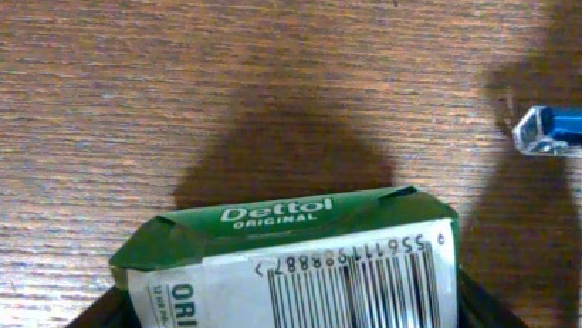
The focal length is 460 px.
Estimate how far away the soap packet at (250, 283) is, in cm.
7.2
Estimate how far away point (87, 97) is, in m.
0.095
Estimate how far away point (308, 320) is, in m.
0.070
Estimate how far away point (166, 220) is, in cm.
8.5
